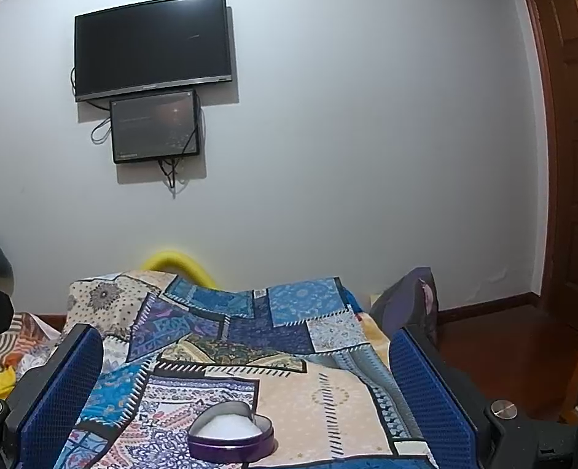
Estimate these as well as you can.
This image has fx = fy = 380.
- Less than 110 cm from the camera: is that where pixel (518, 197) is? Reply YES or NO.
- NO
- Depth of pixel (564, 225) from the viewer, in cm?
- That's 167.6 cm.
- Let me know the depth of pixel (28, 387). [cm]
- About 7.6 cm from the camera.
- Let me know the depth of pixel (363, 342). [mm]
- I'd say 815 mm.
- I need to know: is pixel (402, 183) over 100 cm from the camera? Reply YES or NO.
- YES
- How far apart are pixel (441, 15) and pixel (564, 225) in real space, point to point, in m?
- 1.283 m
